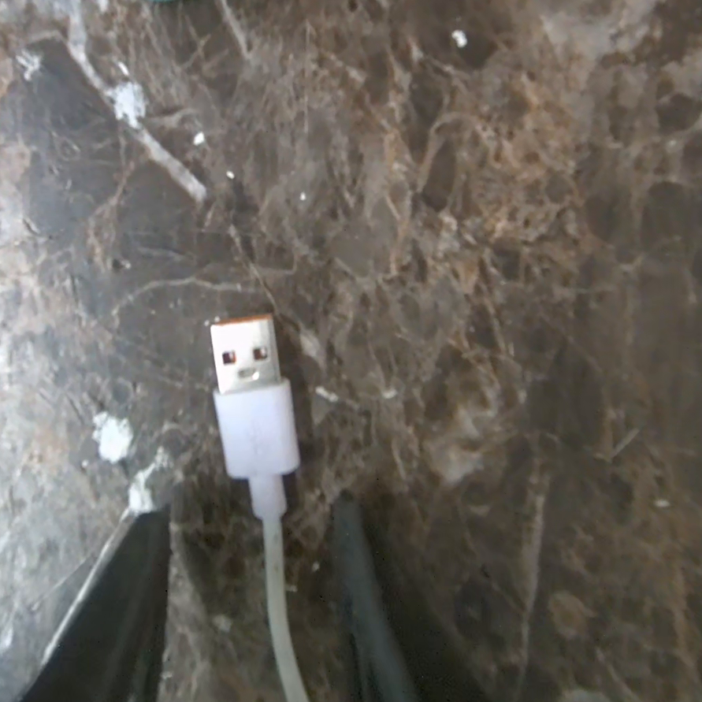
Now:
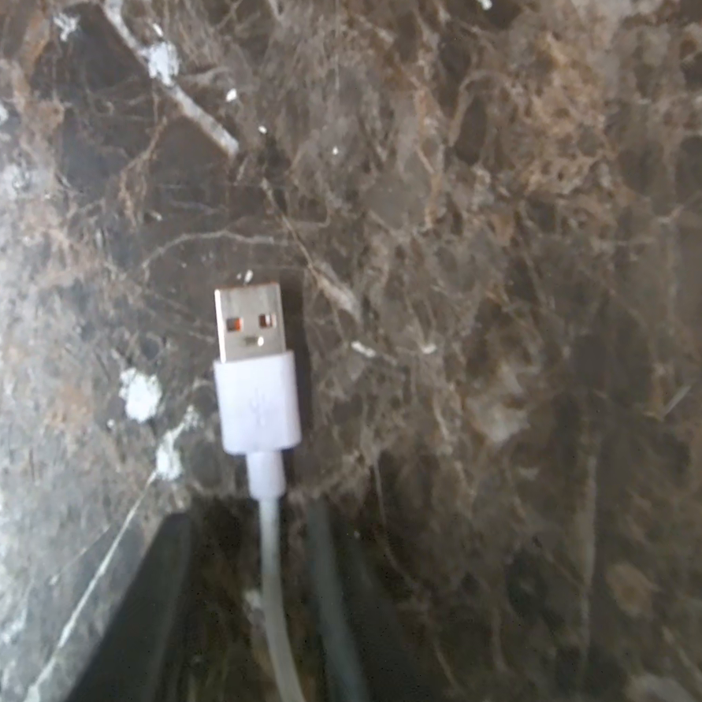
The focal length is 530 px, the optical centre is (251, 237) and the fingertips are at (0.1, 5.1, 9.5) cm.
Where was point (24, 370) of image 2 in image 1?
[1, 414]
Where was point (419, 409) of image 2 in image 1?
[379, 450]
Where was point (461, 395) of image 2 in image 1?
[419, 437]
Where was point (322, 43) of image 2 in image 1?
[291, 83]
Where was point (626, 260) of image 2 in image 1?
[586, 307]
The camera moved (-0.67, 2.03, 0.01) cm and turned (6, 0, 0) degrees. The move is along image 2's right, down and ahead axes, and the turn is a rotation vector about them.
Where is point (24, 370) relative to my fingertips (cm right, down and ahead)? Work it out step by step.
In image 1: (1, 414)
Lens distortion: small
Without the rotation = (1, 414) rotated by (-6, 0, 0) degrees = (-10, 478)
Disparity in y = 478 − 370 = 108 px
Pixels from centre = 478 − 237 = 241 px
Depth = (focal length × move down − pixels from centre × move ahead) ÷ disparity = (530 × 2.03 − 241 × 0.01) ÷ 108 = (1075.9 − 2.41) ÷ 108 = 1073.49 ÷ 108 = 9.9 cm
Right of the camera = (x − centre x) × depth ÷ focal length = (24 − 251) × 9.9 ÷ 530 = -4.2 cm
Down from the camera = (y − centre y) × depth ÷ focal length = (370 − 237) × 9.9 ÷ 530 = 2.5 cm
Offset = (right, down, depth) − fingertips = (-4.2, 2.5, 9.9) − (0.1, 5.1, 9.5) = (-4.3, -2.6, 0.4) cm
Would the fingertips close on that exact spot? no
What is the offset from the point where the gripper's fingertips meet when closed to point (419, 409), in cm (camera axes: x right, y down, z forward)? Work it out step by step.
In image 1: (379, 450)
Lens distortion: small
Without the rotation = (379, 450) rotated by (-6, 0, 0) degrees = (385, 518)
Disparity in y = 518 − 409 = 109 px
Pixels from centre = 518 − 237 = 281 px
Depth = (focal length × move down − pixels from centre × move ahead) ÷ disparity = (530 × 2.03 − 281 × 0.01) ÷ 109 = (1075.9 − 2.81) ÷ 109 = 1073.09 ÷ 109 = 9.8 cm
Right of the camera ≈ 3.1 cm
Down from the camera ≈ 3.0 cm
Offset = (right, down, depth) − fingertips = (3.1, 3.0, 9.8) − (0.1, 5.1, 9.5) = (3.0, -2.1, 0.3) cm
Would the fingertips close on that exact spot? maybe
